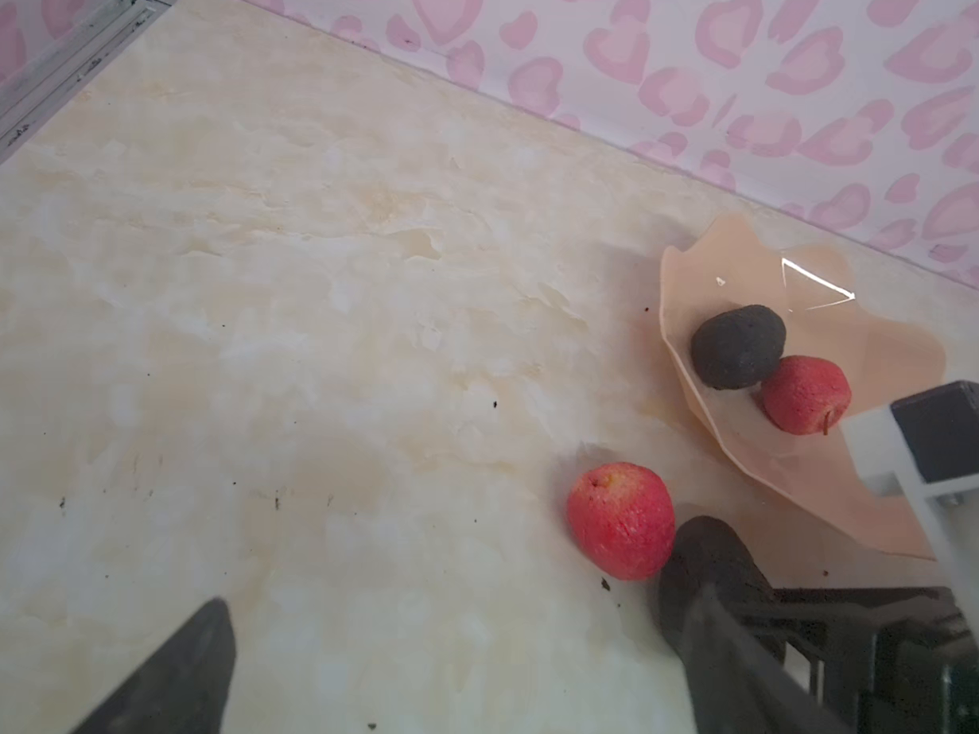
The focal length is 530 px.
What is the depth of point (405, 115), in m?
0.487
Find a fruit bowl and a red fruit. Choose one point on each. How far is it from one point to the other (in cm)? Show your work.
Fruit bowl: at (731, 272), depth ≈ 45.2 cm
Red fruit: at (619, 507), depth ≈ 27.4 cm
Gap in the image plane ≈ 19.7 cm
Depth gap = 45.2 - 27.4 = 17.8 cm
Straight-line distance = sqrt(gap in the image plane^2 + depth gap^2) = sqrt(19.7^2 + 17.8^2) = 26.6 cm
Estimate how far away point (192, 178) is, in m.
0.376
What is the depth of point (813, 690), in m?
0.202
